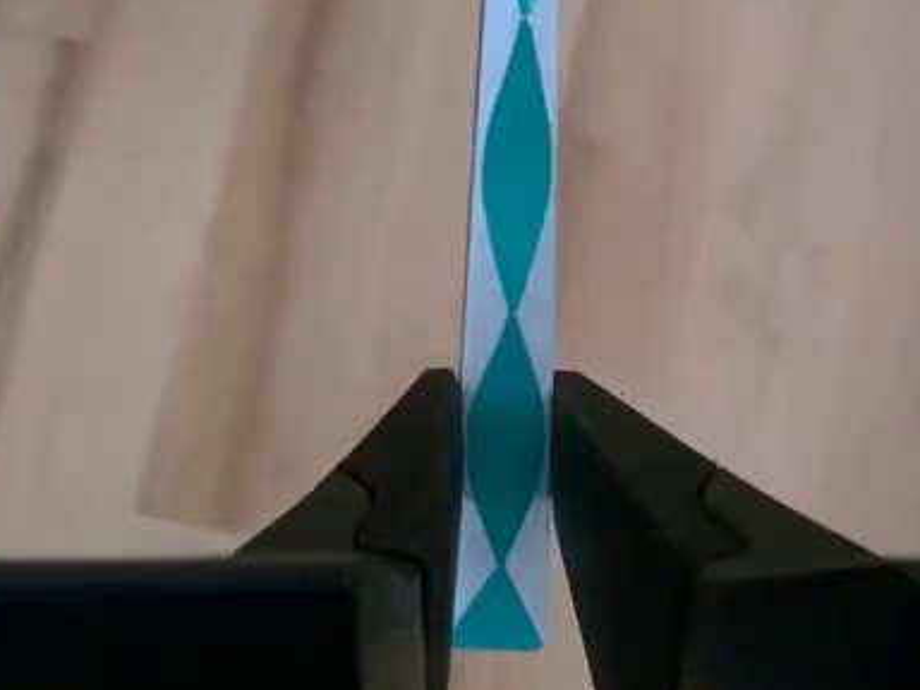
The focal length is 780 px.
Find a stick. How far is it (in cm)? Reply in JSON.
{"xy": [518, 80], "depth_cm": 10.1}
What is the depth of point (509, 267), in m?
0.098
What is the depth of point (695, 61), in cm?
23.2
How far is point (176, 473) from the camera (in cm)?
21.1
